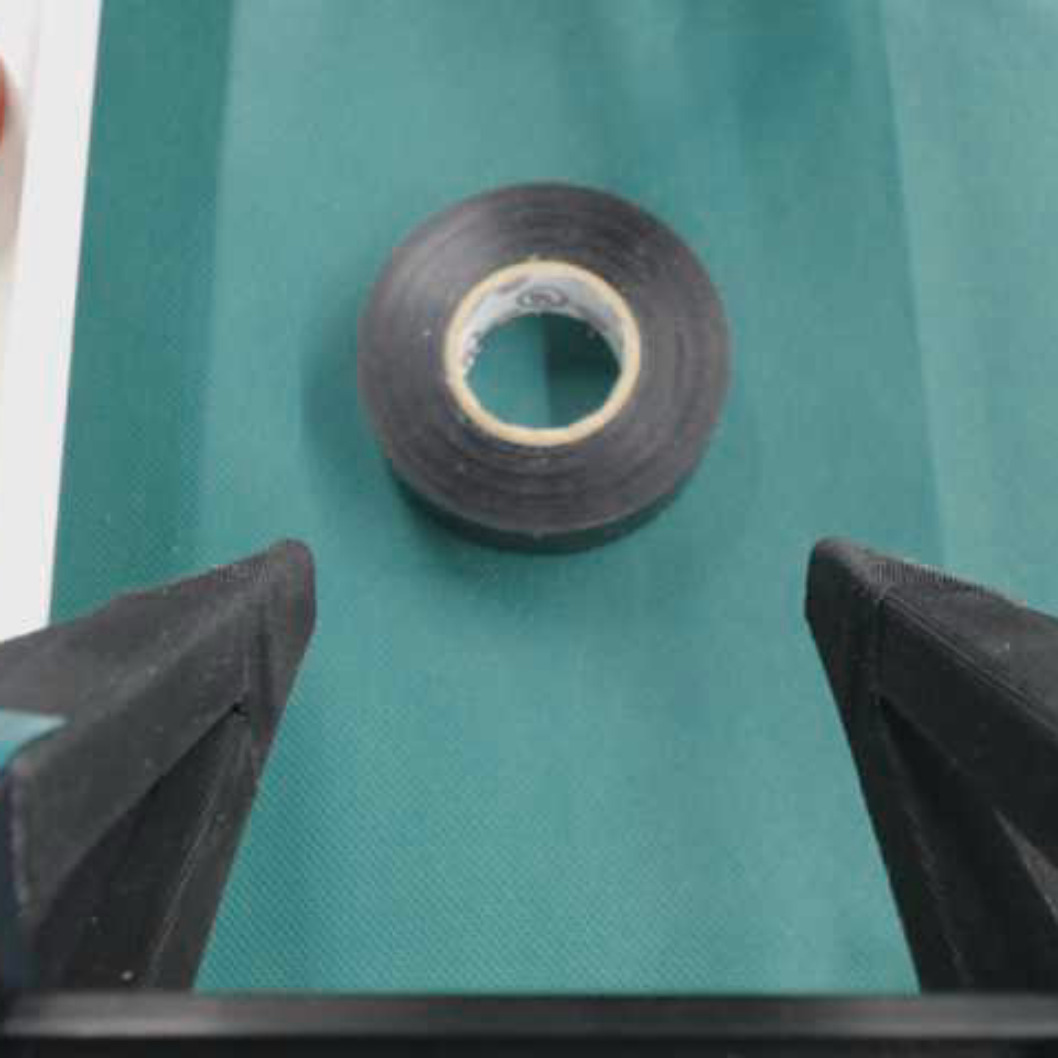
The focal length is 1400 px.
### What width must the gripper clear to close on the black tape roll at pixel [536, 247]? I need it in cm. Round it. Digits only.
7

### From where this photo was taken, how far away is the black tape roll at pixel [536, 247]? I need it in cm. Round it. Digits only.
27

